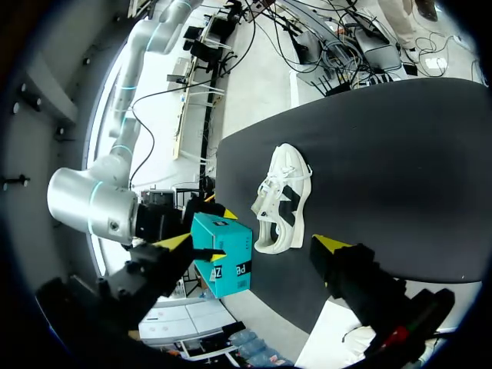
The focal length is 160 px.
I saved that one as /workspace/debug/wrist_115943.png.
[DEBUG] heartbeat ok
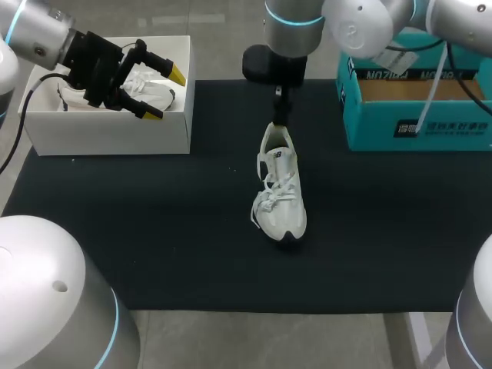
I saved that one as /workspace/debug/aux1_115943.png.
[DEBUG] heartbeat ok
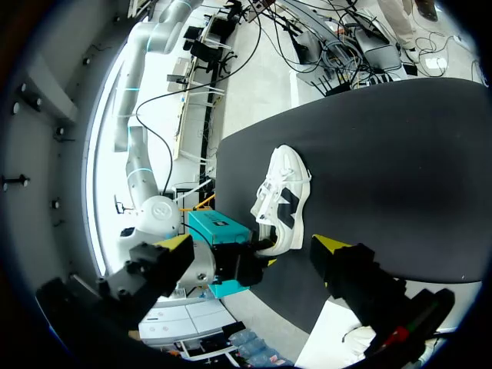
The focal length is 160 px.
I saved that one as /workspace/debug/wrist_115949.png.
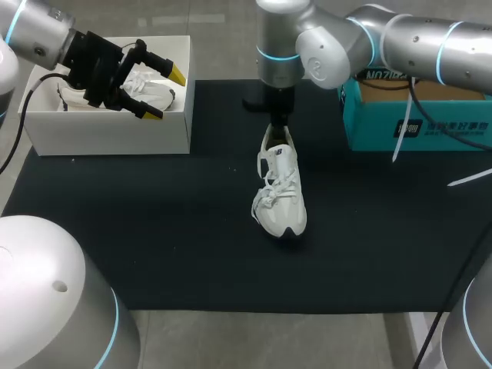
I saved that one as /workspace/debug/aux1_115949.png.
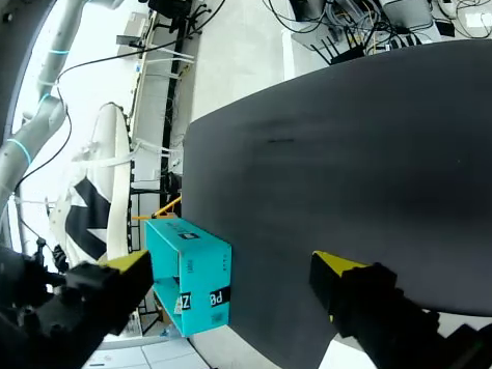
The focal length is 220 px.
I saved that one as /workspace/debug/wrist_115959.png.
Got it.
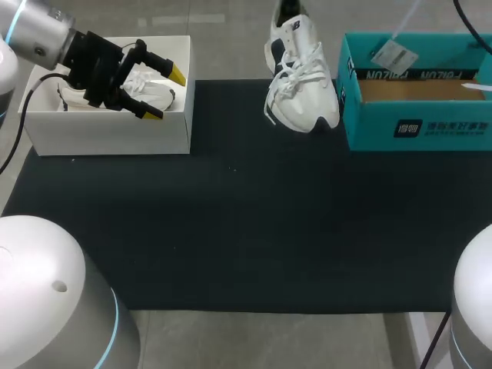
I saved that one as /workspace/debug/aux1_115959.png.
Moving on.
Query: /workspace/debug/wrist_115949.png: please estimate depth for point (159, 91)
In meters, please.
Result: Roughly 2.73 meters.
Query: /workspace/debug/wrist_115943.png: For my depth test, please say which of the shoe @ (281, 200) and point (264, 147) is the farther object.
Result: Point (264, 147).
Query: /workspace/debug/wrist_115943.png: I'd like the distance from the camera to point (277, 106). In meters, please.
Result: Roughly 1.61 meters.
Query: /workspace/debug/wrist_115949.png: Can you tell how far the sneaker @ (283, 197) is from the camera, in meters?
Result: Roughly 0.37 meters.
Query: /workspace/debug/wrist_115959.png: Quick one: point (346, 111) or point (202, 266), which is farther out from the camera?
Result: Point (202, 266).
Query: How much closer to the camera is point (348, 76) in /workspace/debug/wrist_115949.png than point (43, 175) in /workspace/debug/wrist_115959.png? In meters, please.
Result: 1.29 meters.
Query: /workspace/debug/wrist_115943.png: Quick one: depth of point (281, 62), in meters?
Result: Roughly 1.52 meters.
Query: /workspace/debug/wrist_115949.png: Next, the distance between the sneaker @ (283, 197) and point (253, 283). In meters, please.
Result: Roughly 0.20 meters.
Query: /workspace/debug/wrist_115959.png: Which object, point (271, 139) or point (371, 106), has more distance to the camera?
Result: Point (271, 139).
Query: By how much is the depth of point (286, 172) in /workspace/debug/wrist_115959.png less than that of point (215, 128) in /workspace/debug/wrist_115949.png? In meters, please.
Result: 2.65 meters.
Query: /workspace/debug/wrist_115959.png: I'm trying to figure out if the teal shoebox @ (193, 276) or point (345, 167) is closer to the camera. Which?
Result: Point (345, 167).
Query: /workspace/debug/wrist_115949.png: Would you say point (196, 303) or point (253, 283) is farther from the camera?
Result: Point (196, 303).
